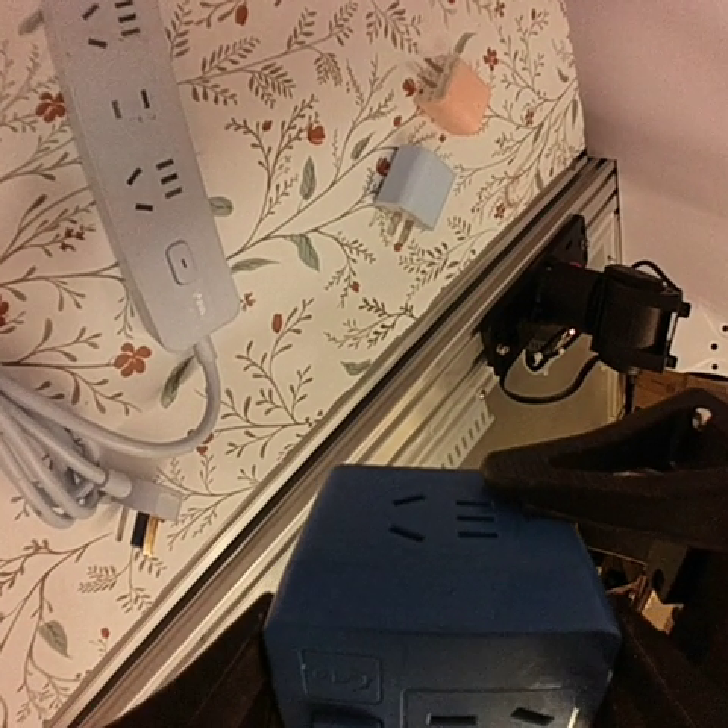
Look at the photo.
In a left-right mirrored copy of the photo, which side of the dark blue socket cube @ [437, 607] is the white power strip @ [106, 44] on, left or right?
Right.
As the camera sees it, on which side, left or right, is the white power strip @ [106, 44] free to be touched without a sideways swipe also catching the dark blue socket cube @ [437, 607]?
Left.
